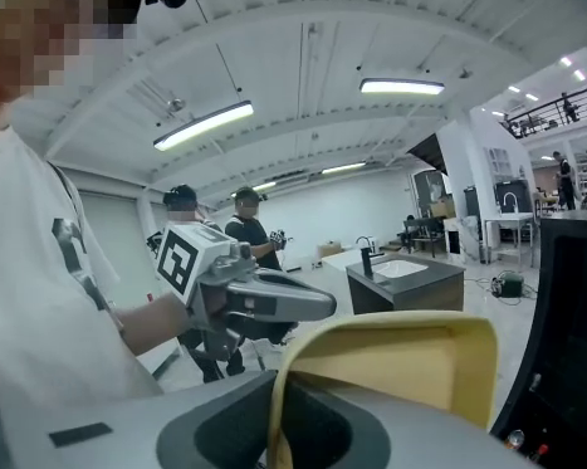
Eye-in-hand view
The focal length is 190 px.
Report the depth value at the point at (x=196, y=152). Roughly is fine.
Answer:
I'd estimate 298cm.
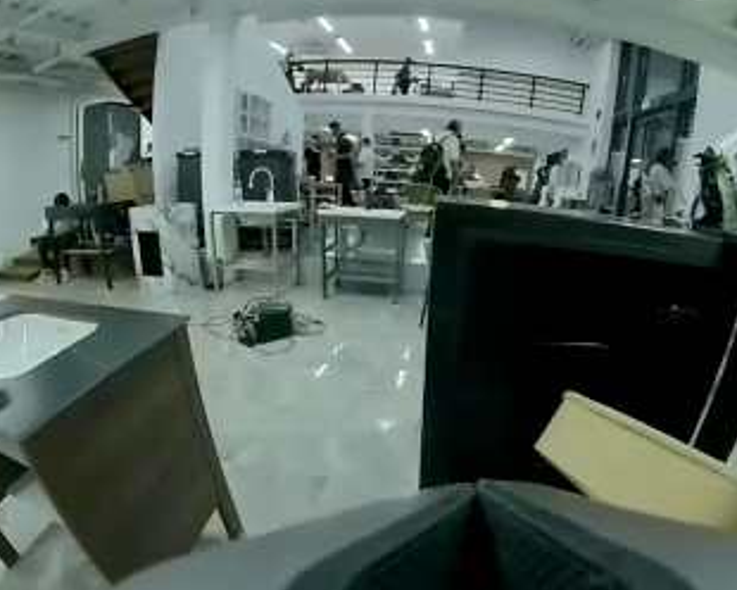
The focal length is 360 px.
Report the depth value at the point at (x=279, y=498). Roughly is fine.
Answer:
I'd estimate 130cm.
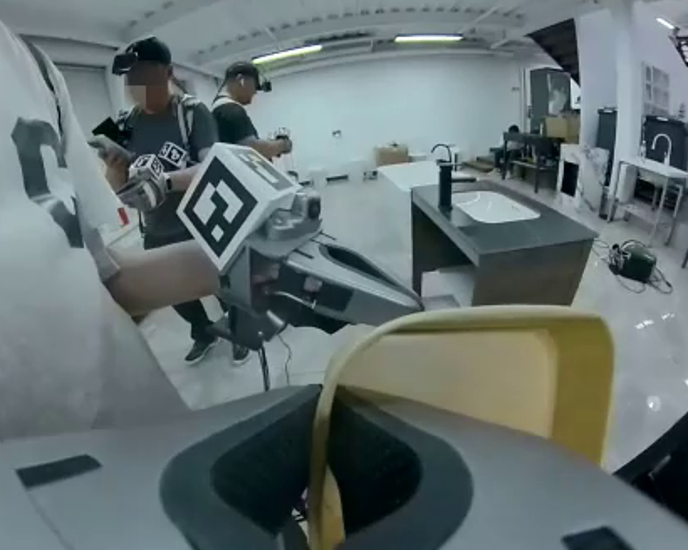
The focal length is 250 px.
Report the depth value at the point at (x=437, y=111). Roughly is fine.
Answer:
I'd estimate 443cm.
